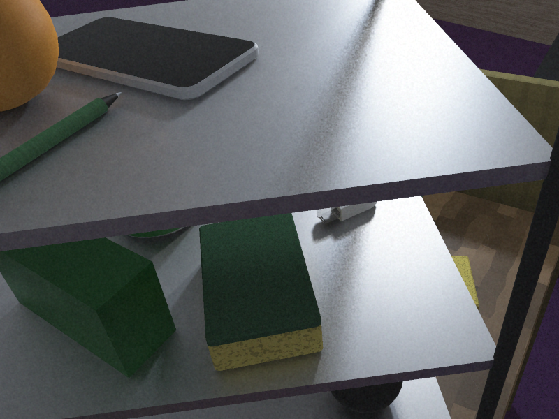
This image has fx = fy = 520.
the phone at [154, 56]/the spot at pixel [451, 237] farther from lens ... the spot at pixel [451, 237]
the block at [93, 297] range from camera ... 29.6 cm
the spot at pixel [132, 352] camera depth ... 32.6 cm
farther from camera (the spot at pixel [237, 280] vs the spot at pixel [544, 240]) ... the spot at pixel [237, 280]
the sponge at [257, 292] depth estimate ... 33.3 cm
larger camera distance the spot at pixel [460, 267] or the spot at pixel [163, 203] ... the spot at pixel [460, 267]
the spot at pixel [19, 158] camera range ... 25.4 cm
